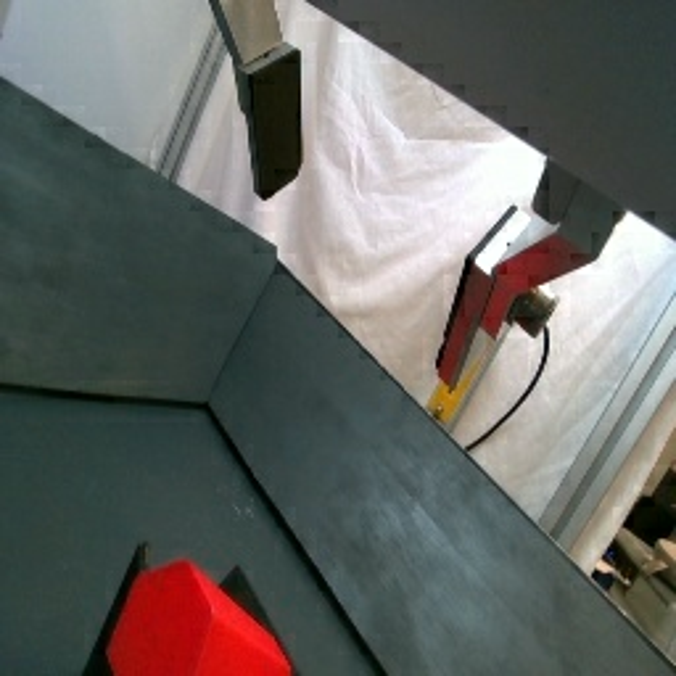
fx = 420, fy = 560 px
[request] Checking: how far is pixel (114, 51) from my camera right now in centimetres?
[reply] From the lens, pixel (114, 51) is about 83.2cm away.
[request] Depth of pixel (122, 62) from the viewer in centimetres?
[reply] Pixel (122, 62) sits 84.6cm from the camera.
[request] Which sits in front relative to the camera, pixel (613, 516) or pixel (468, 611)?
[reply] Between pixel (468, 611) and pixel (613, 516), the nearer to the camera turns out to be pixel (468, 611).
